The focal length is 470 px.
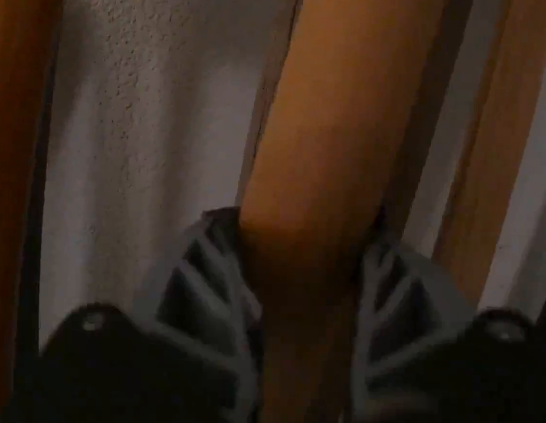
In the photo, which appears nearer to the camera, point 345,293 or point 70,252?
point 345,293

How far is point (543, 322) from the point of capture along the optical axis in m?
0.244

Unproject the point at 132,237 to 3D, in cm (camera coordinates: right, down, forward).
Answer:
(-9.1, 1.8, 31.3)

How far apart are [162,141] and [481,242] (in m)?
0.184

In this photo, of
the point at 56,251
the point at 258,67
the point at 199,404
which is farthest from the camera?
the point at 56,251

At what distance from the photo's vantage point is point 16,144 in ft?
0.379

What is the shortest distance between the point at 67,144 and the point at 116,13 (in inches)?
3.54

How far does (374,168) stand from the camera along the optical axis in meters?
0.100

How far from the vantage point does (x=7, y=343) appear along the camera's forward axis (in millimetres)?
136

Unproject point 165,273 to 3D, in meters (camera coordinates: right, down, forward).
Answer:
(-0.021, 0.012, 0.095)

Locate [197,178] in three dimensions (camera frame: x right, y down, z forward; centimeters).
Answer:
(-4.6, -1.8, 28.5)

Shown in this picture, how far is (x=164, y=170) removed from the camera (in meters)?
0.286

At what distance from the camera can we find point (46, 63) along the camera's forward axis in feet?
0.372

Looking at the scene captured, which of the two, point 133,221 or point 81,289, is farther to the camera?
point 81,289

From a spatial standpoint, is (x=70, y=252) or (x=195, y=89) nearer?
(x=195, y=89)

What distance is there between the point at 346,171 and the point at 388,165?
1.1cm

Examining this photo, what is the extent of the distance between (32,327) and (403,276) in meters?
0.182

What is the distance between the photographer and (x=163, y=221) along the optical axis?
11.93 inches

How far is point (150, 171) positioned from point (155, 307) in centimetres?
21.3

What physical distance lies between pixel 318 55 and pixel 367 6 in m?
0.014

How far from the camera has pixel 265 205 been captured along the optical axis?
10.5 cm

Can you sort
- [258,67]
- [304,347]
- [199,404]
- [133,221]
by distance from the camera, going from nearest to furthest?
[199,404]
[304,347]
[258,67]
[133,221]

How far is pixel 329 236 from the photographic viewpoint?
103 mm
